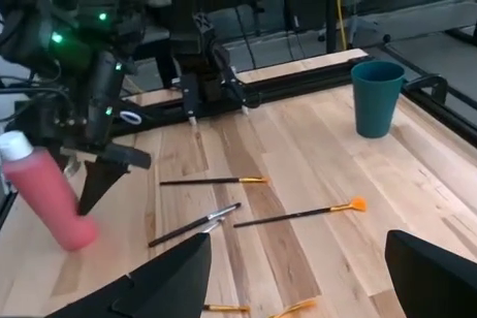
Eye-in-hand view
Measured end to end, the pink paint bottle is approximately 16.6 centimetres.
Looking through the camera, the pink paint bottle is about 39.2 centimetres away.
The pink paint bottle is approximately 5.1 centimetres in width.
